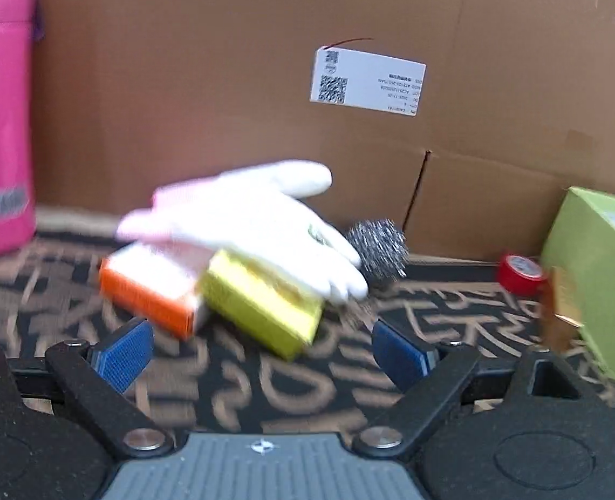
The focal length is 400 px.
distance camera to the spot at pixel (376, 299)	27 centimeters
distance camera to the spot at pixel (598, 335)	26 centimeters
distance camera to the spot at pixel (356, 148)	29 centimeters
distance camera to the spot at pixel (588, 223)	29 centimeters
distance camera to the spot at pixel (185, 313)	20 centimeters
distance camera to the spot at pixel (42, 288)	21 centimeters
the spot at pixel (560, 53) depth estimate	25 centimeters
